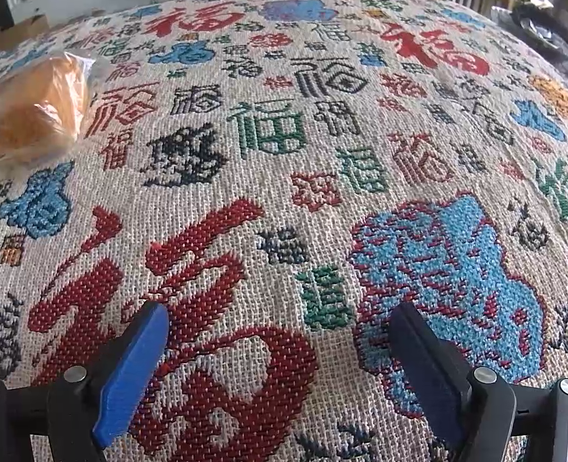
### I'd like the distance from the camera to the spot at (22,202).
5.9 inches.

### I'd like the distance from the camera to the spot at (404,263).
5.2 inches.

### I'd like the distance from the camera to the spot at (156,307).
4.1 inches.

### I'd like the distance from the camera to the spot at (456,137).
7.1 inches.

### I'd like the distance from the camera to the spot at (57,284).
4.8 inches.

